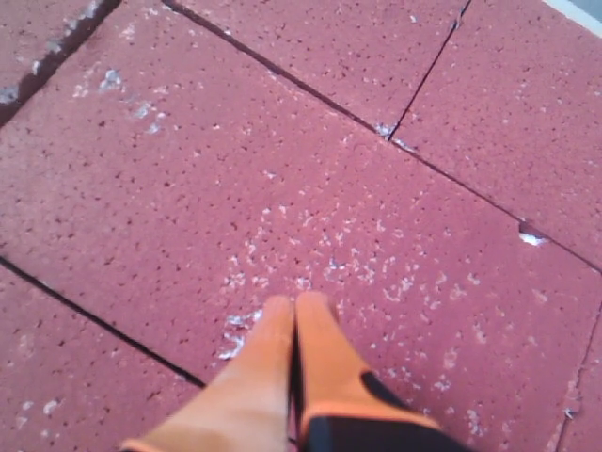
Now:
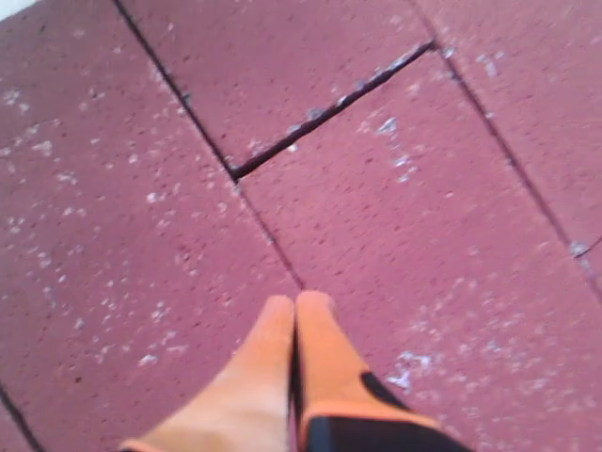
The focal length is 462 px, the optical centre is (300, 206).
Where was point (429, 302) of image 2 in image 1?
[238, 249]
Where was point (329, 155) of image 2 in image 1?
[47, 135]
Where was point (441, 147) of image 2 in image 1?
[186, 81]
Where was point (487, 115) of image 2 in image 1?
[226, 33]
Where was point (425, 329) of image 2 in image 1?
[245, 280]
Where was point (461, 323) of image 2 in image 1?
[287, 258]
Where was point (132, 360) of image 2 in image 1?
out of view
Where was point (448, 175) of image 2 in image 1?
[206, 107]
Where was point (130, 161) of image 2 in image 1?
out of view
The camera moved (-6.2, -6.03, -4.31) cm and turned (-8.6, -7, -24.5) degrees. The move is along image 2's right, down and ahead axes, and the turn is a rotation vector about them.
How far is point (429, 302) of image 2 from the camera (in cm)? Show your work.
In image 1: (238, 249)
Lens distortion: small
Without the rotation = (238, 249) rotated by (8.6, 7, 24.5) degrees = (296, 164)
Shift in y = 164 - 302 = -138 px
Pixels from centre = 164 - 206 = -42 px
Depth = (focal length * move down - pixels from centre * move ahead) / shift = (462 * (-6.03) - (-42) * (-4.31)) / (-138) = (-2785.86 - 181.02) / (-138) = -2966.88 / (-138) = 21.5 cm
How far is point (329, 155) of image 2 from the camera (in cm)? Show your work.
In image 1: (47, 135)
Lens distortion: small
Without the rotation = (47, 135) rotated by (8.6, 7, 24.5) degrees = (169, -19)
Shift in y = -19 - 155 = -174 px
Pixels from centre = -19 - 206 = -225 px
Depth = (focal length * move down - pixels from centre * move ahead) / shift = (462 * (-6.03) - (-225) * (-4.31)) / (-174) = (-2785.86 - 969.75) / (-174) = -3755.61 / (-174) = 21.6 cm
